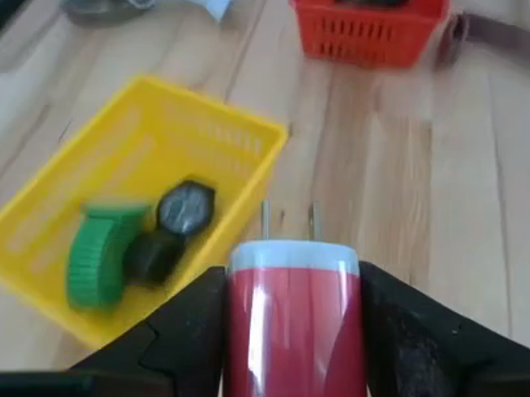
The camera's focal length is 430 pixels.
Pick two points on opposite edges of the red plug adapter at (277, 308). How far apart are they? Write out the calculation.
Physical size ≈ 2.8 cm
Edge pixels: (229, 308), (360, 308)
Size in the image = 360 − 229 = 131 px
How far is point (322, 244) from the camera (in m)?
0.093
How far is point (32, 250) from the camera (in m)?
0.247
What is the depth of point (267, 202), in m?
0.290
